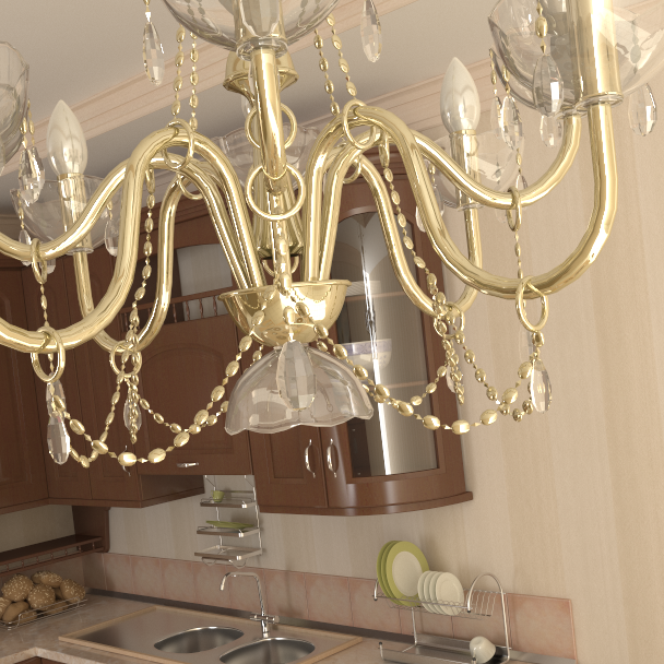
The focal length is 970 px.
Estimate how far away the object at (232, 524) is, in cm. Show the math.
Opposite edges: (205, 521), (253, 524)
True size ≈ 17.2 cm
Size in the image = sqrt((253 - 205)^2 + (524 - 521)^2) = 48 px
Depth = focal length * true size / size in the image = 970 * 17.2 / 48 = 347.6 cm
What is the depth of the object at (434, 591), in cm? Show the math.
Opposite edges: (438, 573), (441, 613)
True size ≈ 11.8 cm
Size in the image = sqrt((441 - 438)^2 + (613 - 573)^2) = 40 px
Depth = focal length * true size / size in the image = 970 * 11.8 / 40 = 286.1 cm
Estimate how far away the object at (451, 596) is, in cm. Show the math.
Opposite edges: (445, 572), (454, 615)
True size ≈ 12.7 cm
Size in the image = sqrt((454 - 445)^2 + (615 - 572)^2) = 44 px
Depth = focal length * true size / size in the image = 970 * 12.7 / 44 = 280.0 cm
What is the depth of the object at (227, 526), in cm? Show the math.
Opposite edges: (206, 522), (252, 527)
True size ≈ 16.6 cm
Size in the image = sqrt((252 - 206)^2 + (527 - 522)^2) = 46 px
Depth = focal length * true size / size in the image = 970 * 16.6 / 46 = 350.0 cm
